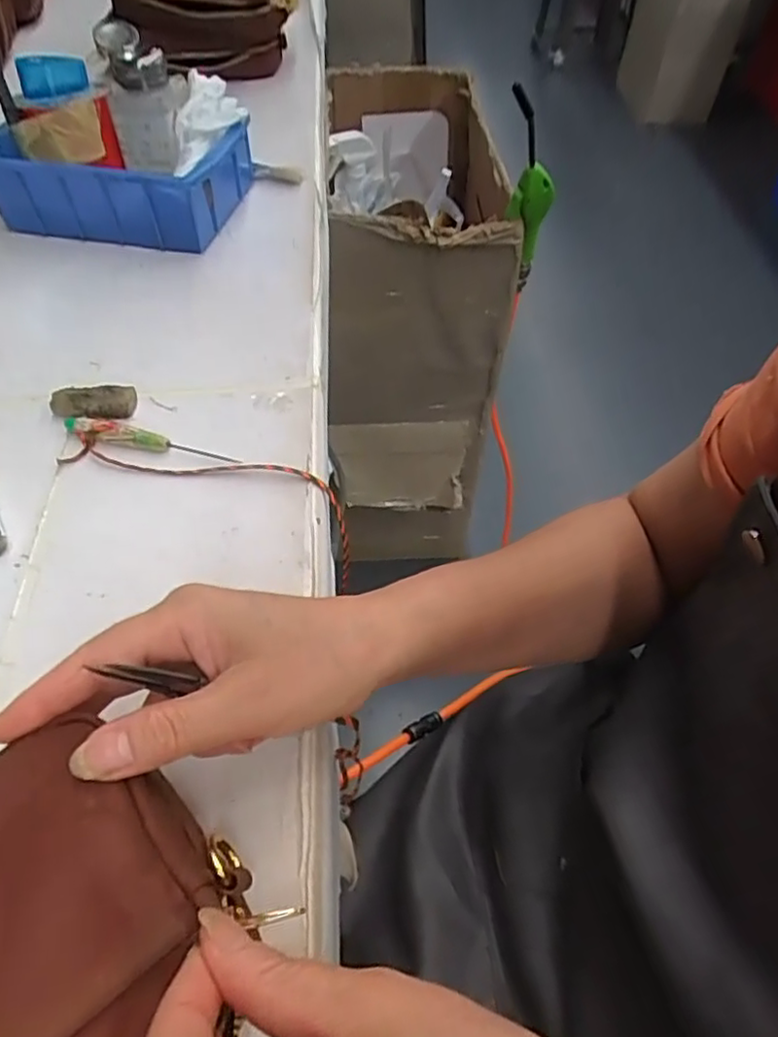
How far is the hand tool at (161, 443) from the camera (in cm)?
39.4
